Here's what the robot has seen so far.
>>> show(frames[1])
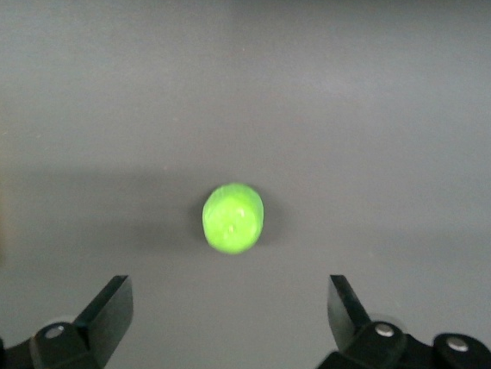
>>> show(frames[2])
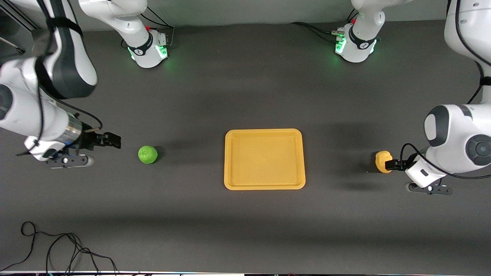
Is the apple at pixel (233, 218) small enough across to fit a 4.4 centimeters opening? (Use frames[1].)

No.

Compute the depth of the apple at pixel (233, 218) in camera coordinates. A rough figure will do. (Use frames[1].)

35 centimeters.

